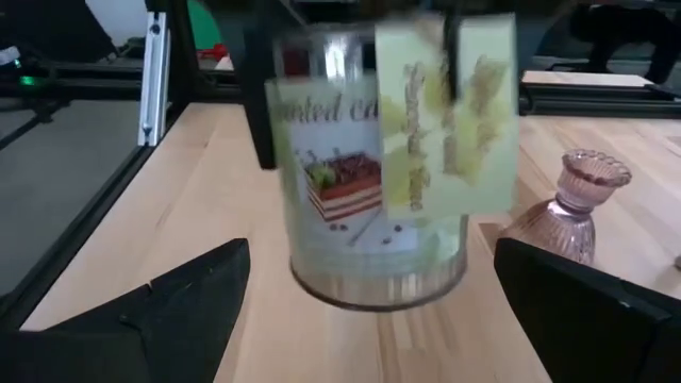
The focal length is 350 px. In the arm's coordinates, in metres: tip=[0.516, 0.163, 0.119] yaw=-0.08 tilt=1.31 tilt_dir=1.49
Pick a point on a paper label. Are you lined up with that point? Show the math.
Paper label: at (448, 163)
Where the gripper would land if it went straight down: (381, 251)
Offset right in the image ≈ 0.018 m
Offset up in the image ≈ 0.005 m
Image right, in the arm's axes = (cos(yaw), sin(yaw)) = (cos(-0.08), sin(-0.08)) = (0.997, -0.080)
Image up, in the arm's axes = (-sin(yaw), cos(yaw)) = (0.080, 0.997)
Move = offset right × image right + offset up × image up = 0.018 × (0.997, -0.080) + 0.005 × (0.080, 0.997) = (0.018, 0.004) m
Target = tip + move = (0.516, 0.163) + (0.018, 0.004) = (0.534, 0.167) m
Distance to move = √(0.018² + 0.004²) = 0.018 m
Lined up (within 0.02 m)? 0.018 < 0.02, so yes
